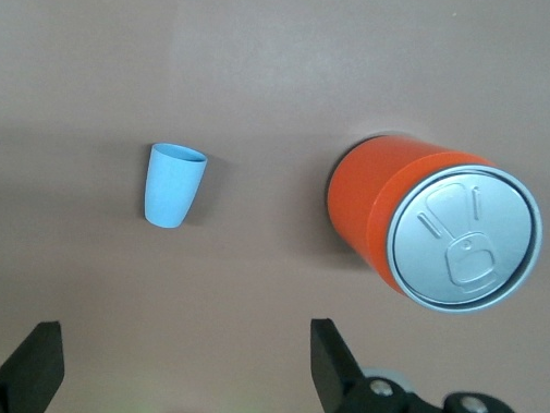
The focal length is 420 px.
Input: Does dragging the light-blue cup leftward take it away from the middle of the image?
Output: yes
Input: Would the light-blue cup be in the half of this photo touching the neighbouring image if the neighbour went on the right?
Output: no
